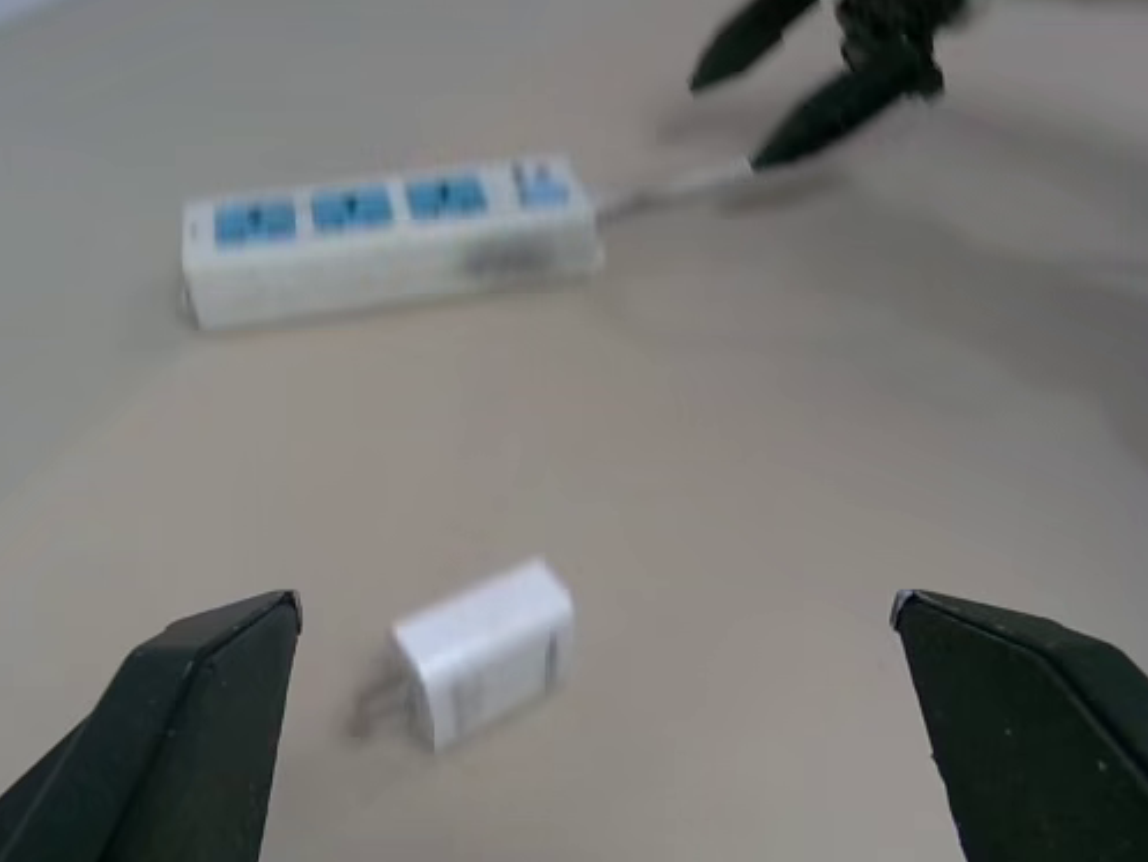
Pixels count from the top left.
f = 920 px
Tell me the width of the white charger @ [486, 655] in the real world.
Somewhere near 4.6 cm.
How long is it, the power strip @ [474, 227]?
About 16.6 cm.
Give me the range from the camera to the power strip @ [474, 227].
It's about 36.8 cm away.
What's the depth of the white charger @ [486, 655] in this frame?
That's 22.8 cm.
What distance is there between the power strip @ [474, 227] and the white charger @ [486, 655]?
About 21.1 cm apart.
